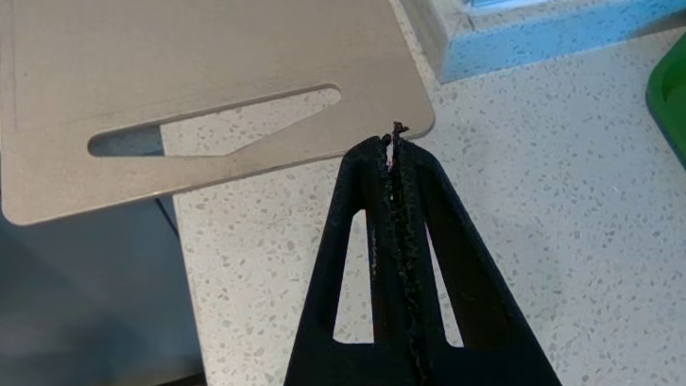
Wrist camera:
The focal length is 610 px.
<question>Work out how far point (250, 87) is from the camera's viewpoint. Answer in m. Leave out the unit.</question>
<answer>0.367</answer>
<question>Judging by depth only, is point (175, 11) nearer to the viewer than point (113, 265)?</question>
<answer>Yes.</answer>
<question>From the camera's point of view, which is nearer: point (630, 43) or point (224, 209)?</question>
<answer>point (224, 209)</answer>
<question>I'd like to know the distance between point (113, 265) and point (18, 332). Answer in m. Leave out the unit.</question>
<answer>0.172</answer>
